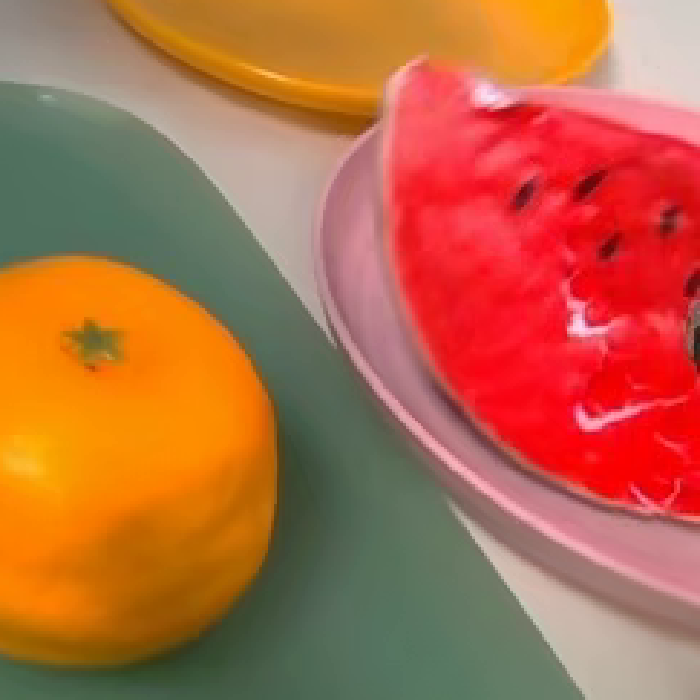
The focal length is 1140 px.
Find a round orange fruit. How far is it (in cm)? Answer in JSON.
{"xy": [84, 456], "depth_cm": 17.6}
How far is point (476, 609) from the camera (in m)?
0.229
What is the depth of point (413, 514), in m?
0.245
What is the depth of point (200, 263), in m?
0.295
